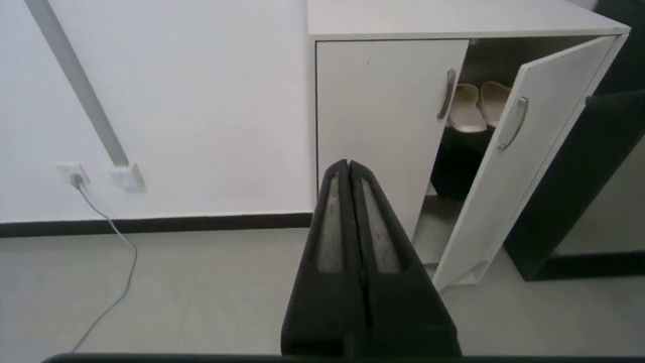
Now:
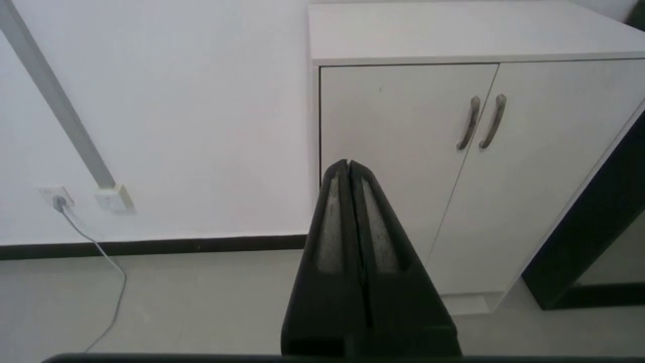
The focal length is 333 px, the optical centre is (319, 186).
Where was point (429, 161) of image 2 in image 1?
[413, 130]
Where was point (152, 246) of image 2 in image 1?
[161, 224]
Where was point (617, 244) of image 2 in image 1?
[589, 214]
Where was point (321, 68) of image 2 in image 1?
[317, 42]
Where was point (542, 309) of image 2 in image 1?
[525, 280]
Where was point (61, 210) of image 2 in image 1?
[78, 187]
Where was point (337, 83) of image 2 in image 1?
[331, 58]
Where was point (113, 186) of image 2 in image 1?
[126, 164]
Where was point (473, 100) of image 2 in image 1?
[449, 72]
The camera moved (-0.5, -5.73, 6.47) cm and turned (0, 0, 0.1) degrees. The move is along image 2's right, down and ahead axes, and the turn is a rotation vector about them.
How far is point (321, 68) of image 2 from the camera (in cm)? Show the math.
In image 1: (317, 42)
Lens distortion: small
Without the rotation = (317, 42) rotated by (0, 0, -0.1) degrees = (317, 42)
Shift in y = 42 - 68 = -26 px
Pixels from centre = 42 - 186 = -144 px
Depth = (focal length * move down - pixels from centre * move ahead) / shift = (333 * (-5.73) - (-144) * 6.47) / (-26) = (-1908.09 - (-931.68)) / (-26) = -976.41 / (-26) = 37.6 cm
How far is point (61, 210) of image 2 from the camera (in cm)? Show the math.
In image 1: (78, 187)
Lens distortion: small
Without the rotation = (78, 187) rotated by (0, 0, -0.1) degrees = (78, 187)
Shift in y = 187 - 210 = -23 px
Pixels from centre = 187 - 186 = 1 px
Depth = (focal length * move down - pixels from centre * move ahead) / shift = (333 * (-5.73) - 1 * 6.47) / (-23) = (-1908.09 - 6.47) / (-23) = -1914.56 / (-23) = 83.2 cm
